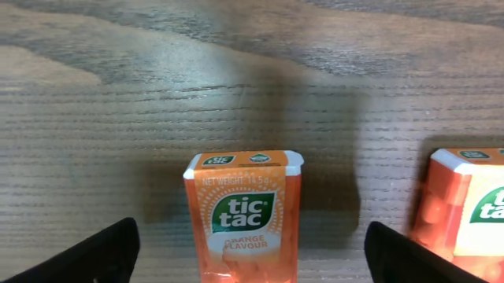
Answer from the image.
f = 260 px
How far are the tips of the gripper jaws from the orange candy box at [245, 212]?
1.7 centimetres
